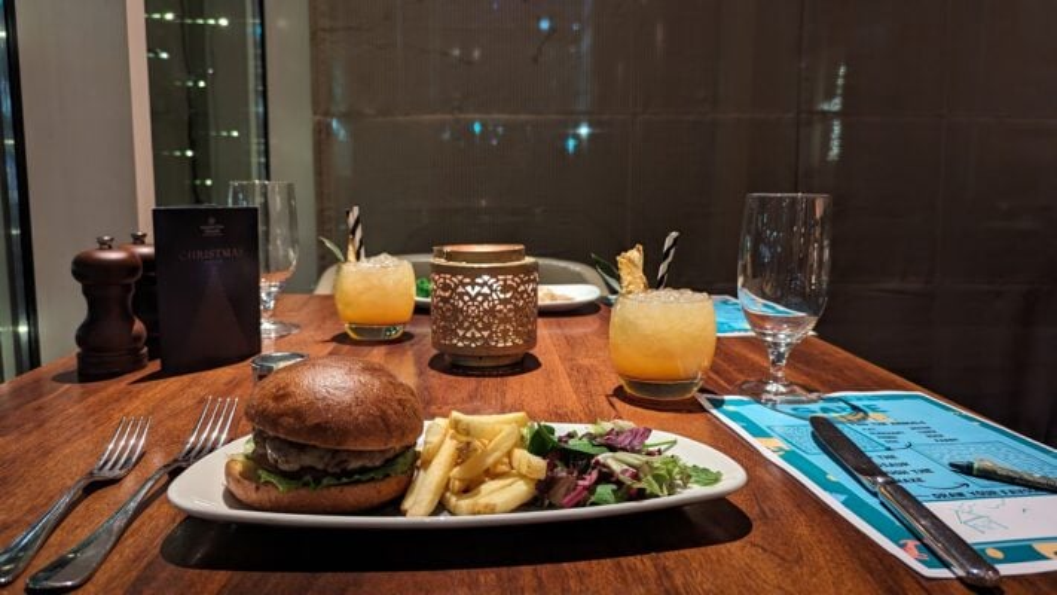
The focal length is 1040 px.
Of the wine glass at (782, 280) and the burger, the one sitting further away is the wine glass.
The range from the camera to point (503, 347) is 92 cm.
In this image, the depth of the black menu card is roughly 95 cm.
A string stretched from the white oval plate at (222, 505) to the wine glass at (782, 280) would measure 48 cm.
The fork at (128, 510) sits 57 cm from the camera.
Relative to the camera, the knife on menu at (907, 507) sits at a depth of 58 cm.
Point (301, 393) appears at a camera distance of 58 cm.
